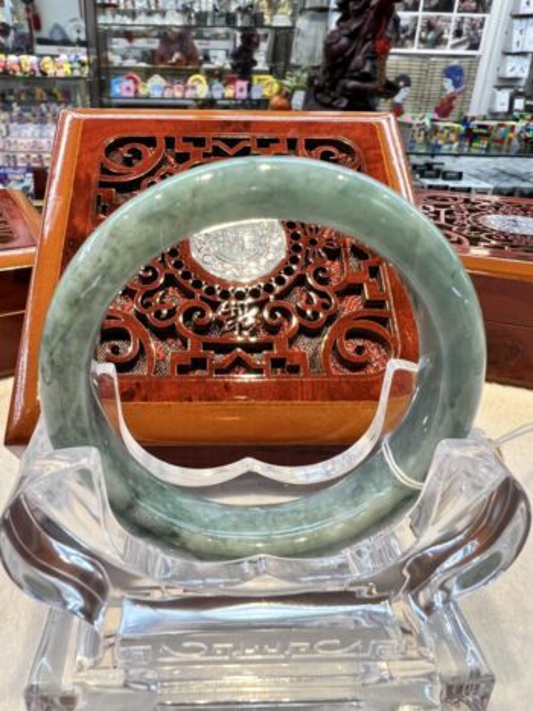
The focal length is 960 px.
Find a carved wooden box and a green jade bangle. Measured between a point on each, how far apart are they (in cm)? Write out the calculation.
Carved wooden box: pixel (227, 317), depth ~ 22.5 cm
Green jade bangle: pixel (287, 203), depth ~ 15.8 cm
Difference across the image ~ 2.0 cm
Depth difference = 22.5 - 15.8 = 6.7 cm
Total distance = sqrt(difference across the image**2 + depth difference**2) = sqrt(2.0**2 + 6.7**2) = 7.0 cm
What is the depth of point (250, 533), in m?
0.176
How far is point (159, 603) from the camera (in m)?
0.177
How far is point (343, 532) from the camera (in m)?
0.175
